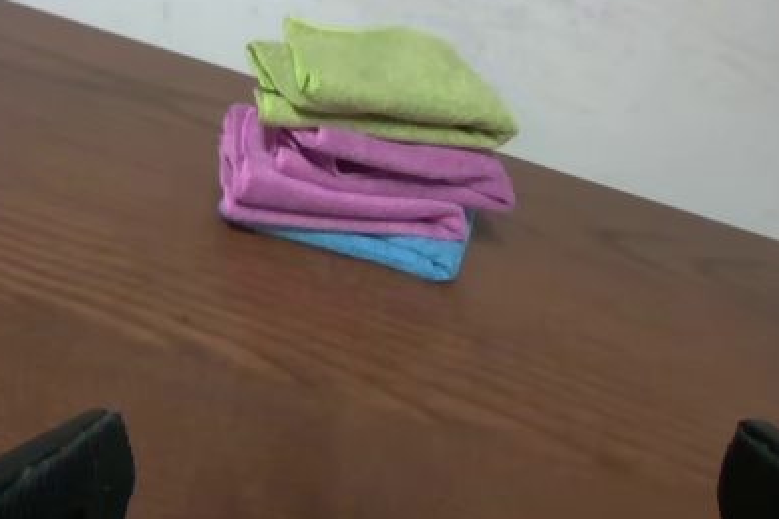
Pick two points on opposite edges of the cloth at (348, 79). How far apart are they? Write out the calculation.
True span ≈ 15.2 cm
Edges: (255, 71), (494, 93)
Apparent span = √((494 − 255)² + (93 − 71)²) = 240 px
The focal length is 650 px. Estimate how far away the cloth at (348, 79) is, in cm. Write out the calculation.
Depth = focal length × true span ÷ apparent span = 650 × 15.2 ÷ 240 = 41.2 cm
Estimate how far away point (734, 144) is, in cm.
63.0
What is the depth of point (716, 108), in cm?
61.6
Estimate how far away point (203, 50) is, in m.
0.62
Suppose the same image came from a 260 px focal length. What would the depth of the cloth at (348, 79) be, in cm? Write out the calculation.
Depth = focal length × true span ÷ apparent span = 260 × 15.2 ÷ 240 = 16.5 cm
